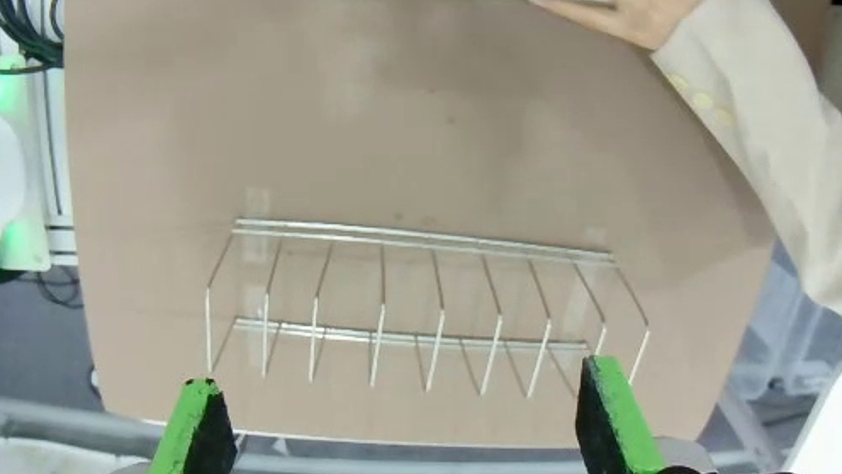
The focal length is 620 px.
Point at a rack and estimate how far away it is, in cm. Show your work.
Position in the image: (454, 304)
Opposite edges: (205, 295), (649, 327)
Apparent size = sqrt((649 - 205)**2 + (327 - 295)**2) = 445 px
True size ~ 38.1 cm
Distance from the camera = focal length * true size / apparent size = 620 * 38.1 / 445 = 53.1 cm
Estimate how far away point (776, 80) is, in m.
0.325
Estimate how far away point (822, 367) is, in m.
1.624
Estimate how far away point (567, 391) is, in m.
0.541
